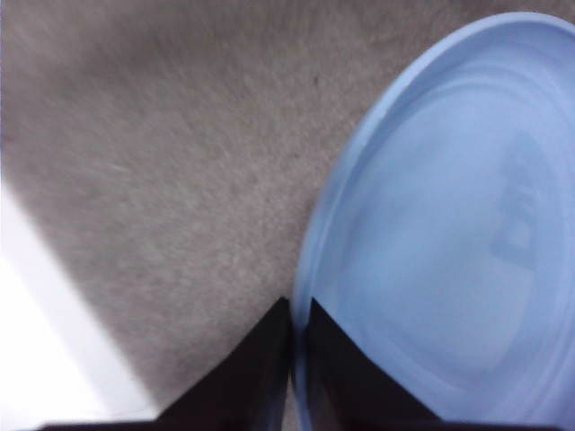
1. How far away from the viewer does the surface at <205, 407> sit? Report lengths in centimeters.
Around 7.0 centimeters
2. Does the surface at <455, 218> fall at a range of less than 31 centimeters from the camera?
Yes
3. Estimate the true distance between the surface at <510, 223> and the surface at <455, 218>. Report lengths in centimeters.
Around 3.1 centimeters
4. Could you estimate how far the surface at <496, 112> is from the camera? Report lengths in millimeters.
Around 151 millimeters
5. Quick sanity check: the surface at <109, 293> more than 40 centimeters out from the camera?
No
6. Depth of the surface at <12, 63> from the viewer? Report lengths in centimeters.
Around 17.6 centimeters
